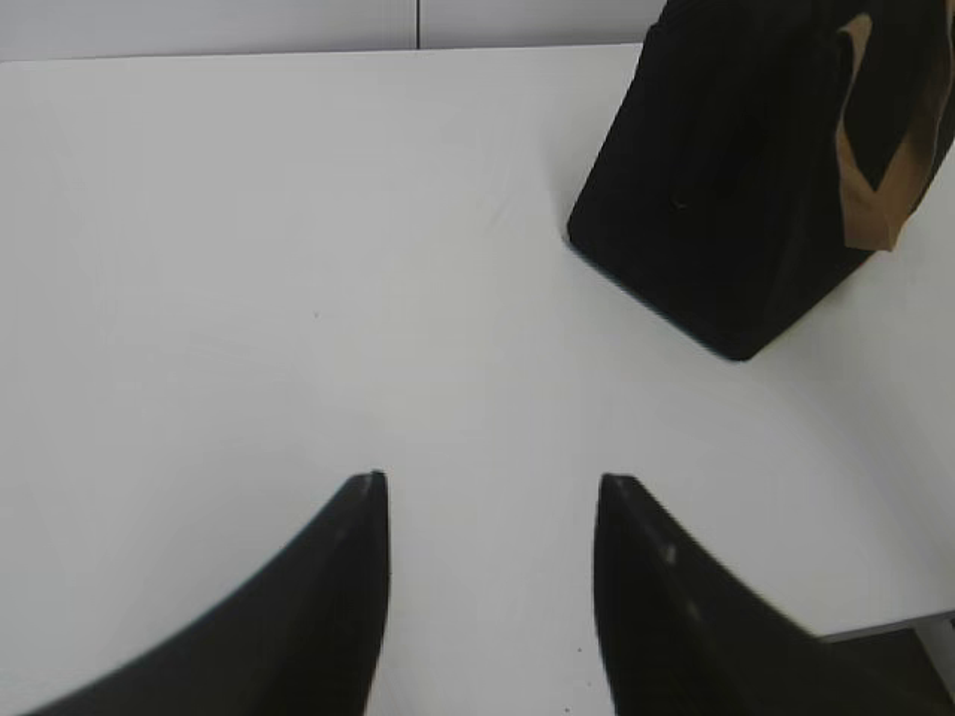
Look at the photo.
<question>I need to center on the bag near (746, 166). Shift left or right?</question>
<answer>Right.</answer>
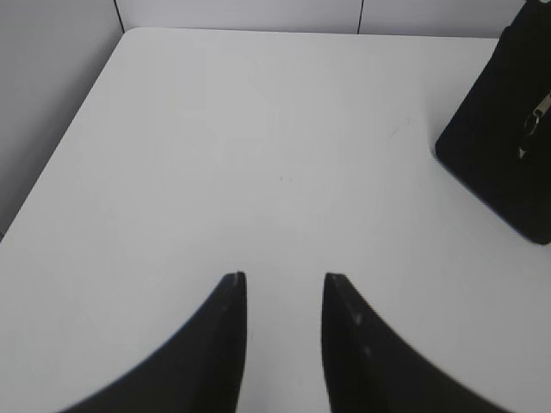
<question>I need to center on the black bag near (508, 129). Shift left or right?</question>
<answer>Right.</answer>
